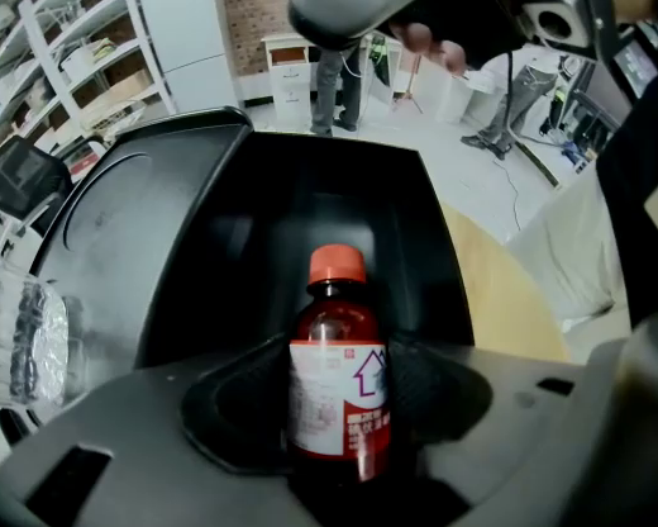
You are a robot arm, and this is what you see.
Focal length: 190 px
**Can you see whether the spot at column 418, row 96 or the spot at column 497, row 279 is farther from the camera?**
The spot at column 418, row 96

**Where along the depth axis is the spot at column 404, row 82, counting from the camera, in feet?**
5.6 ft

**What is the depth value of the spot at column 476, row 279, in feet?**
0.5 ft

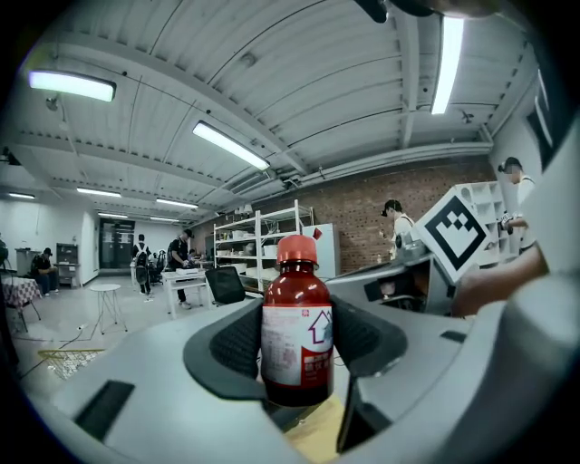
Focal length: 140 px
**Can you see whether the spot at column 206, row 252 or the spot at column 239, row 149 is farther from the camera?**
The spot at column 206, row 252

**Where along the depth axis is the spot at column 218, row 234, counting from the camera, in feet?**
13.7 ft

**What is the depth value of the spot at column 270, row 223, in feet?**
10.7 ft

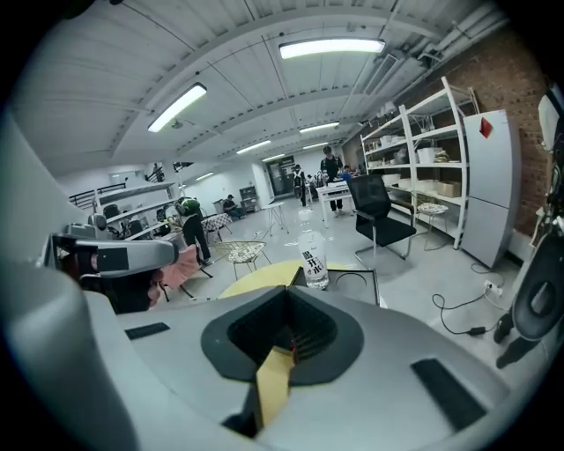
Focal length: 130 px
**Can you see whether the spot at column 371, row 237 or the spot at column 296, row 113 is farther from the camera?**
The spot at column 296, row 113

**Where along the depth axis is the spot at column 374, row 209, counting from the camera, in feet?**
4.4 ft

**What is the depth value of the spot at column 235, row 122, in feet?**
8.8 ft

